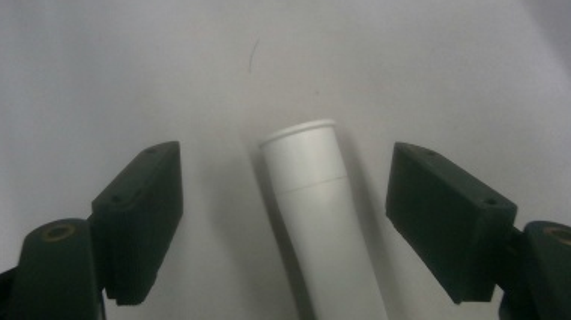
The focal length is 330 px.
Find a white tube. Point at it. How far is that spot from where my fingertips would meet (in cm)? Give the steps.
Where the fingertips would meet: pixel (280, 158), depth ≈ 11.2 cm
White tube: pixel (301, 149), depth ≈ 9.8 cm
Forward = object depth - fingertip depth = 9.8 - 11.2 = -1.4 cm
Right of the fingertips ≈ 0.5 cm
Down from the fingertips ≈ -0.4 cm
Total distance = √(forward² + right² + down²) = √((-1.4)² + 0.5² + (-0.4)²) = 1.5 cm
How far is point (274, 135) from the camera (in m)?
0.101
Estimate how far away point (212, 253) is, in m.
0.117
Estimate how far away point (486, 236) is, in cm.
6.4
